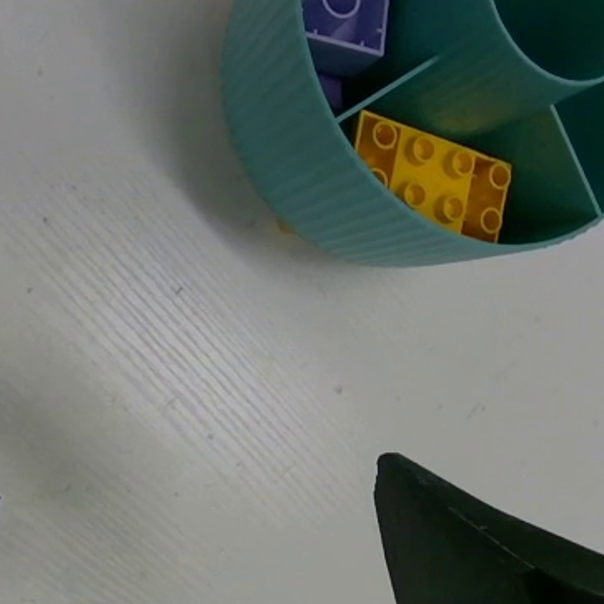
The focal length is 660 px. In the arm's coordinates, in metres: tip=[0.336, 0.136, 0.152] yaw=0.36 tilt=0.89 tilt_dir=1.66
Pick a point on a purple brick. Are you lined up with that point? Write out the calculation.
Purple brick: at (346, 15)
Going straight down, the gripper lands at: (100, 429)
Offset right in the image ≈ 0.065 m
Offset up in the image ≈ 0.132 m
Image right, in the arm's axes = (cos(yaw), sin(yaw)) = (cos(0.36), sin(0.36)) = (0.936, 0.352)
Image up, in the arm's axes = (-sin(yaw), cos(yaw)) = (-0.352, 0.936)
Move = offset right · image right + offset up · image up = 0.065 · (0.936, 0.352) + 0.132 · (-0.352, 0.936) = (0.014, 0.146) m
New position = tip + move = (0.336, 0.136) + (0.014, 0.146) = (0.350, 0.282) m
Distance to move = √(0.014² + 0.146²) = 0.147 m
Lined up (within 0.02 m)? 0.147 ≥ 0.02, so no
